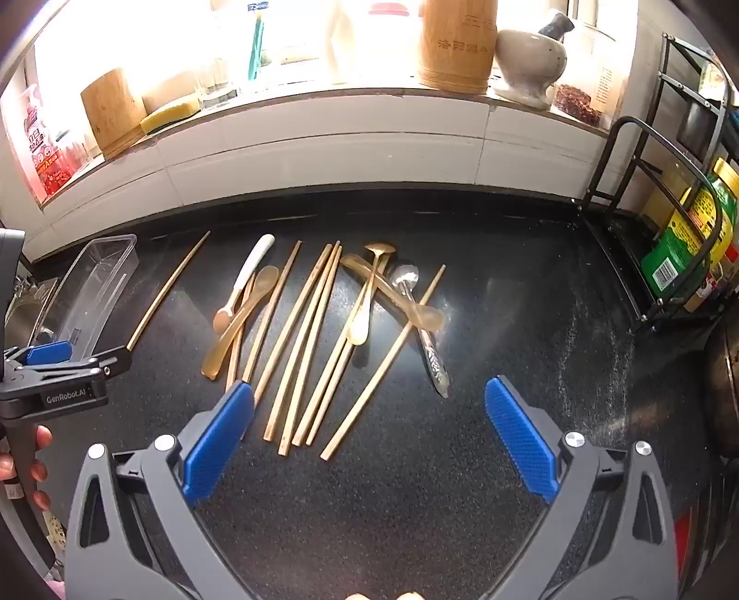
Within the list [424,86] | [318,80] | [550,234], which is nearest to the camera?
[424,86]

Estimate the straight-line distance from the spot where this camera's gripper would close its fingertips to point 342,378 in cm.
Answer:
12.5

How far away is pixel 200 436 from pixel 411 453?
18.2 centimetres

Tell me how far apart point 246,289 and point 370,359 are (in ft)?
0.54

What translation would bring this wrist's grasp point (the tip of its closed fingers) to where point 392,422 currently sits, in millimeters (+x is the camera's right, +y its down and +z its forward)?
(16, 65, 94)

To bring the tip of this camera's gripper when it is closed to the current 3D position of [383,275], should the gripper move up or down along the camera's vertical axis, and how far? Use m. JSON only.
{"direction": "up", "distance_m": 0.064}

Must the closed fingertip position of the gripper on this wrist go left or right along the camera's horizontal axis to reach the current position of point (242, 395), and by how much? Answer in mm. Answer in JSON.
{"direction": "left", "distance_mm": 53}

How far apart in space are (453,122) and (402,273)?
20.4 cm

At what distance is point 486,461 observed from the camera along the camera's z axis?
0.651ft

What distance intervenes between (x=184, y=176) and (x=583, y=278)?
0.59 meters

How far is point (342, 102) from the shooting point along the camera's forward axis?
269mm

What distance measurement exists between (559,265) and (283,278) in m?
0.36

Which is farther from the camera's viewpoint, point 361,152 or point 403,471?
point 361,152

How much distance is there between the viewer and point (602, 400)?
0.710ft

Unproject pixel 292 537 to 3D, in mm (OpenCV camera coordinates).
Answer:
(-64, 190, 162)

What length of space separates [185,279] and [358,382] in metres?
0.27

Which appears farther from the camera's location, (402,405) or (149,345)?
(149,345)

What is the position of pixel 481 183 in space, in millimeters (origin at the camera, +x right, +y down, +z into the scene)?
(159, -172, 360)

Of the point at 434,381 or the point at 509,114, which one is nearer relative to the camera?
the point at 434,381

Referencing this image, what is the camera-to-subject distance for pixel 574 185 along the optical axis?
343 mm

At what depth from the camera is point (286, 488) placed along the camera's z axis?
18.9 cm

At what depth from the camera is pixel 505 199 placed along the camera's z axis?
14.26 inches

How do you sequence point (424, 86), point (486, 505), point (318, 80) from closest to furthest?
1. point (486, 505)
2. point (424, 86)
3. point (318, 80)

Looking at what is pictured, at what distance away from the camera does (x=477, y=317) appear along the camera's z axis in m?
0.28

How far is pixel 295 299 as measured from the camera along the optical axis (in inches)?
11.79

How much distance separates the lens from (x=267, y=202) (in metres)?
0.36

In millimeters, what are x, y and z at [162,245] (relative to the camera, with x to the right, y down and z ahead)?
(-347, -95, 370)
